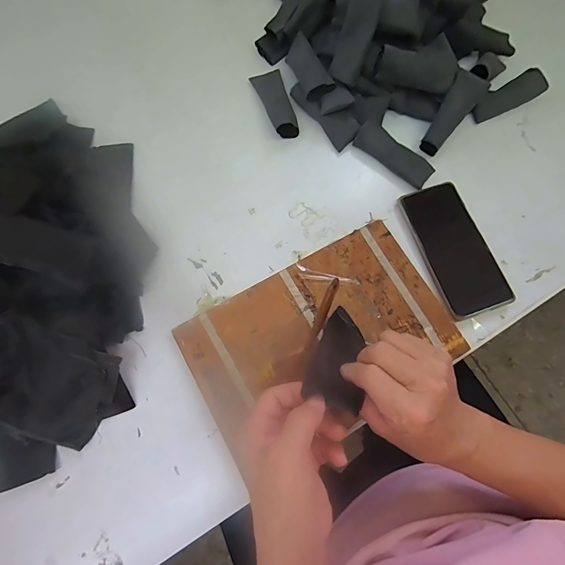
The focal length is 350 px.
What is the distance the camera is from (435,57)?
435 millimetres

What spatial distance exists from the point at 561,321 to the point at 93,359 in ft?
4.629

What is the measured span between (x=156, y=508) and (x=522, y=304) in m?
0.447

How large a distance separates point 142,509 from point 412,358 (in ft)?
0.976

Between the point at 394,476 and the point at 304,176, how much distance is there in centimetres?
36.0

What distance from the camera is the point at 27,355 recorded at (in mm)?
340

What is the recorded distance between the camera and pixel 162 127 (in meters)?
0.455

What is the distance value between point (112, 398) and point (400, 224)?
0.378 meters

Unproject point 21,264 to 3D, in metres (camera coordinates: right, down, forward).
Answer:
(-0.241, -0.017, 0.320)

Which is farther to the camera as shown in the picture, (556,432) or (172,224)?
(556,432)

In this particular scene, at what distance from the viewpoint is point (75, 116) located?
46.9 centimetres

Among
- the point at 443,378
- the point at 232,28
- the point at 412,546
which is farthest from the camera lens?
the point at 232,28

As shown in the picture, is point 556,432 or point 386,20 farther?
point 556,432

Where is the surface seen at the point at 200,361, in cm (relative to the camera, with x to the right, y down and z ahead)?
(-8.7, 8.3, 36.6)

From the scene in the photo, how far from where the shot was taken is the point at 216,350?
369 mm

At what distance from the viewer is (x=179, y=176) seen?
43.3cm

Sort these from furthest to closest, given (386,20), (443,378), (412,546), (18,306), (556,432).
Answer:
(556,432), (386,20), (18,306), (412,546), (443,378)

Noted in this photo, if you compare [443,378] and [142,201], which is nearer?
[443,378]

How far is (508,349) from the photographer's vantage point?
1157mm

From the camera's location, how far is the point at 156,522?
33.1 cm

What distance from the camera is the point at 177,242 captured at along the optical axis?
1.351 feet

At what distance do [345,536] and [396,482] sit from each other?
0.244 feet

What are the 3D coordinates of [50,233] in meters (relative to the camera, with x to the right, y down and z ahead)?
(-0.236, -0.049, 0.350)
